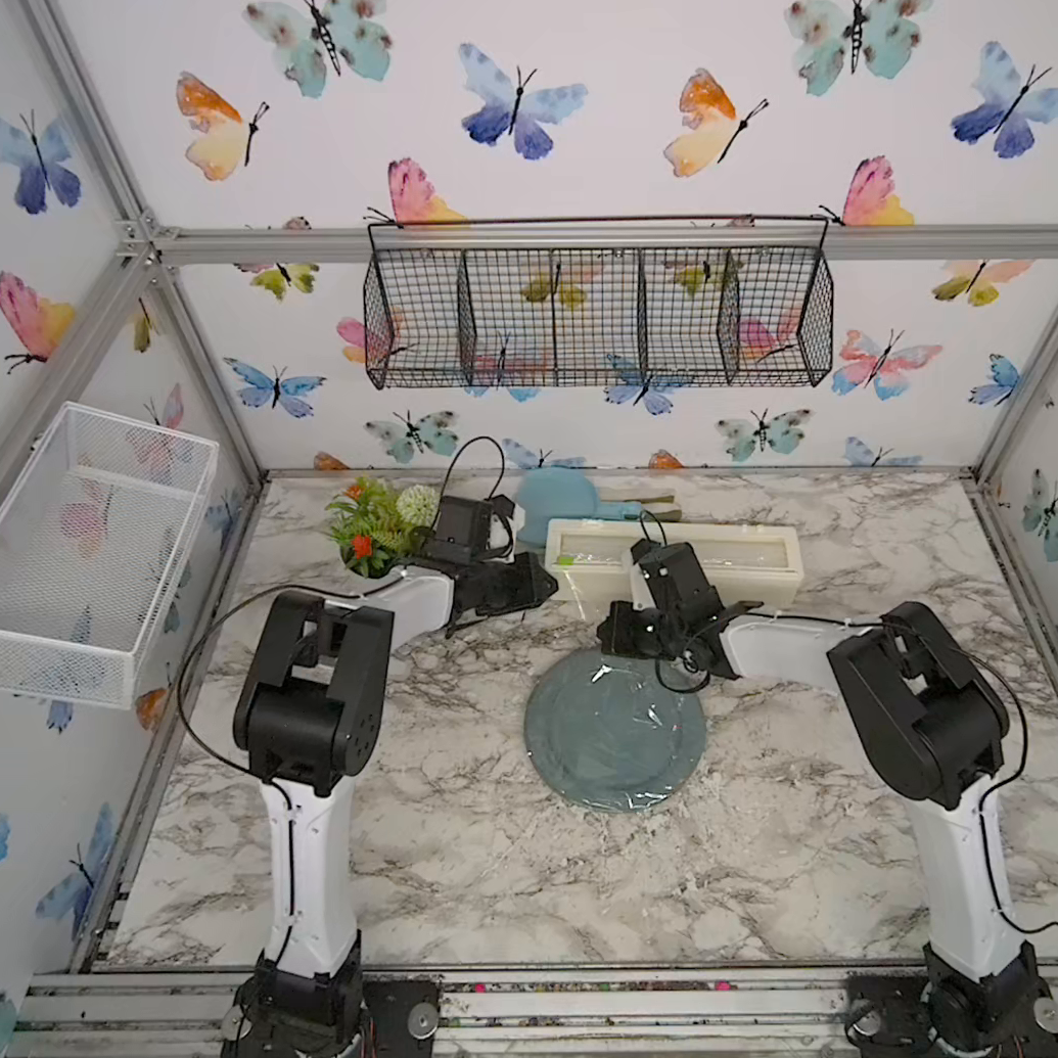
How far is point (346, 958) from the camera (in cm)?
66.3
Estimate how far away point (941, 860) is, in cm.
61.4
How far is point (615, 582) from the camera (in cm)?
101.6
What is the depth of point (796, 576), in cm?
100.6
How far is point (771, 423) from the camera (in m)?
1.213
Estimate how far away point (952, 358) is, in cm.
110.7
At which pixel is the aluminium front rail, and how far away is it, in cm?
(47, 1020), 76.5 cm
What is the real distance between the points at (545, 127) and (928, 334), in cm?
58.2
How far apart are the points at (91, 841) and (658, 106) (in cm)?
105.1
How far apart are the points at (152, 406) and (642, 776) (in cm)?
78.7
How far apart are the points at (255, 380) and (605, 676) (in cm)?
67.8
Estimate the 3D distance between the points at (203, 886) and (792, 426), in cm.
100.2
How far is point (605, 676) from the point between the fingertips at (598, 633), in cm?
7.2
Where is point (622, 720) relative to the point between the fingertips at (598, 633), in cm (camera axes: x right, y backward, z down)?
2.7, 8.8, 9.6
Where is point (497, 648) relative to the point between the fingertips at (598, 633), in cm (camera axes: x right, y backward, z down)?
-13.5, -0.4, 2.1
